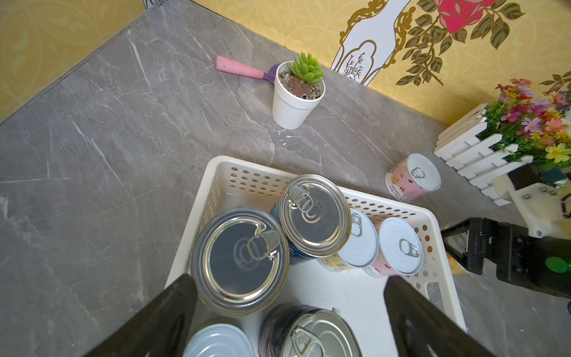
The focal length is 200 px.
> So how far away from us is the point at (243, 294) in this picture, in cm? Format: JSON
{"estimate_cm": 16.6}
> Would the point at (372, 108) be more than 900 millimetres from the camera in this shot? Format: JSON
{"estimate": false}
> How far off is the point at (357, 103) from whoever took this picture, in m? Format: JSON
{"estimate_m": 0.519}
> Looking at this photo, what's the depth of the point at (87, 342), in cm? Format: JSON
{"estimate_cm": 20.2}
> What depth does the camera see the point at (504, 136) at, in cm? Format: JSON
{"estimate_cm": 41.7}
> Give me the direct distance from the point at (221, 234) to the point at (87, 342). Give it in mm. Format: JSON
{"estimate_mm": 181}
